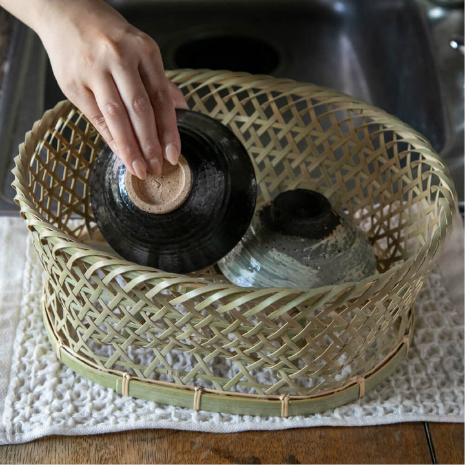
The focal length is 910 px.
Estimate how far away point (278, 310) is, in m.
0.627
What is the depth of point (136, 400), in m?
0.720
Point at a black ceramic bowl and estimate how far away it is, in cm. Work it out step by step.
Position in the image: (195, 208)
Opposite edges: (104, 237), (252, 165)
Apparent span = sqrt((252 - 104)^2 + (237 - 165)^2) = 165 px
Physical span ≈ 13.1 cm
Distance from the camera = focal length * physical span / apparent span = 910 * 13.1 / 165 = 72.2 cm
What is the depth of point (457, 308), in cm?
80.9
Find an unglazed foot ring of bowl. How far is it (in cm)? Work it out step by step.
Position in the image: (161, 188)
Opposite edges: (130, 199), (191, 177)
Apparent span = sqrt((191 - 130)^2 + (199 - 177)^2) = 65 px
Physical span ≈ 5.1 cm
Distance from the camera = focal length * physical span / apparent span = 910 * 5.1 / 65 = 71.4 cm
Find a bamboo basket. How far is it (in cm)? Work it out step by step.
Position in the image: (223, 315)
Opposite edges: (46, 289), (449, 221)
Apparent span = sqrt((449 - 46)^2 + (289 - 221)^2) = 409 px
Physical span ≈ 32.9 cm
Distance from the camera = focal length * physical span / apparent span = 910 * 32.9 / 409 = 73.2 cm
